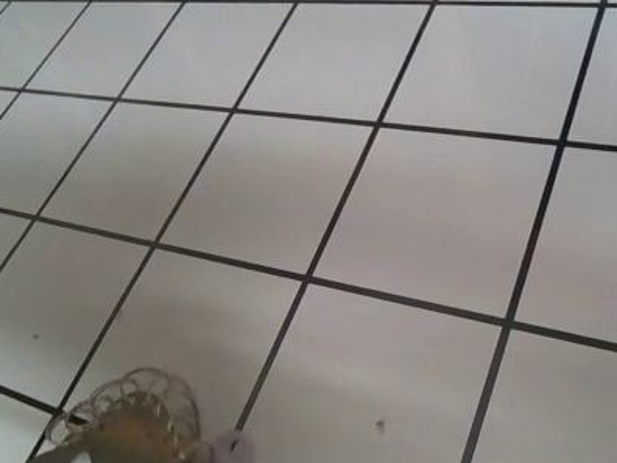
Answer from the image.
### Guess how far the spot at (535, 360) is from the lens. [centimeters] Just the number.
24.1

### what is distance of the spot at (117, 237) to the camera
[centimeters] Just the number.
36.8

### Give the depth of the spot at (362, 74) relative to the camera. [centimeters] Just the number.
37.3

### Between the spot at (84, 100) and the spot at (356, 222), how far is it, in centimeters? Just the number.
24.9

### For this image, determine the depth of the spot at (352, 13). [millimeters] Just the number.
408

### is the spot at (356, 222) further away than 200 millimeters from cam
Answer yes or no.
yes

